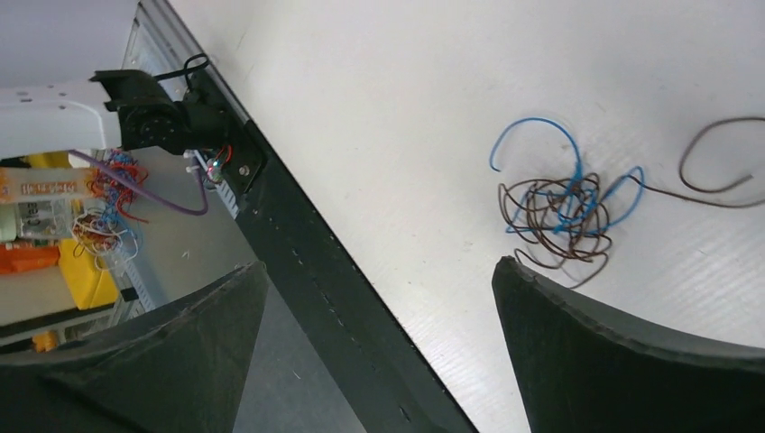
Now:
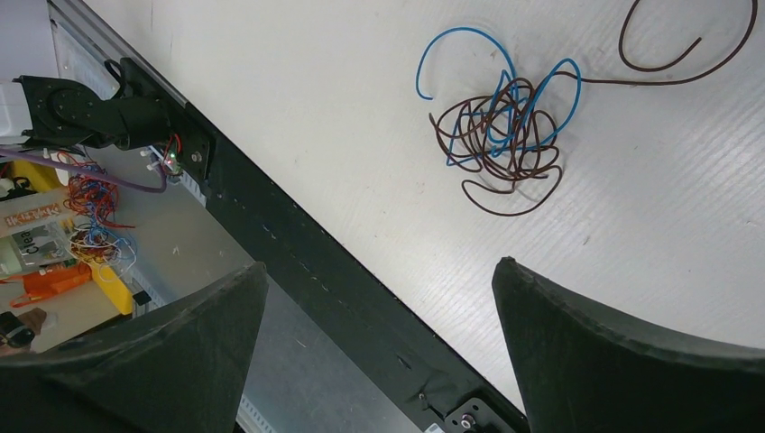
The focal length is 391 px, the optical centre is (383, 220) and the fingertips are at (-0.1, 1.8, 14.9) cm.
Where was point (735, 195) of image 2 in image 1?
[764, 312]
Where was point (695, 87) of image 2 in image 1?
[740, 213]
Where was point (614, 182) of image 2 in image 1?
[654, 279]
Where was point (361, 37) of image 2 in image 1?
[444, 104]
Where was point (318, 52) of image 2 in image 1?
[399, 108]
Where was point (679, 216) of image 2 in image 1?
[710, 320]
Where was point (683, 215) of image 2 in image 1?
[713, 320]
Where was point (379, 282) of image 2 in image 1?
[399, 327]
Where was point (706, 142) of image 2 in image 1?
[743, 261]
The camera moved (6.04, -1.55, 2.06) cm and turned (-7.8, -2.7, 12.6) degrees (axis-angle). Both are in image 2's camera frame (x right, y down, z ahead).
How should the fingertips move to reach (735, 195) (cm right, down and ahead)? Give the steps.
In image 1: (764, 312)
Lens distortion: small
With the camera's turn undone = (764, 312) rotated by (7.8, 2.7, -12.6) degrees = (804, 171)
Parallax in x = 804 - 735 = 69 px
Pixels from centre = 804 - 383 = 421 px
Depth = (focal length * move right - pixels from centre * move ahead) / parallax = (391 * 6.04 - 421 * 2.06) / 69 = (2361.64 - 867.26) / 69 = 1494.38 / 69 = 21.7 cm
Right of the camera: about 19.8 cm
Down from the camera: about -1.4 cm
From the fingertips = (right, down, depth) - fingertips = (19.8, -1.4, 21.7) - (-0.1, 1.8, 14.9) = (19.9, -3.2, 6.8) cm
Between the fingers? no
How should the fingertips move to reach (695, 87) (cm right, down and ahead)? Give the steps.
In image 1: (740, 213)
Lens distortion: small
With the camera's turn undone = (740, 213) rotated by (7.8, 2.7, -12.6) degrees = (768, 72)
Parallax in x = 768 - 695 = 73 px
Pixels from centre = 768 - 383 = 385 px
Depth = (focal length * move right - pixels from centre * move ahead) / parallax = (391 * 6.04 - 385 * 2.06) / 73 = (2361.64 - 793.1) / 73 = 1568.54 / 73 = 21.5 cm
Right of the camera: about 17.4 cm
Down from the camera: about -7.4 cm
From the fingertips = (right, down, depth) - fingertips = (17.4, -7.4, 21.5) - (-0.1, 1.8, 14.9) = (17.5, -9.2, 6.6) cm
Between the fingers? no
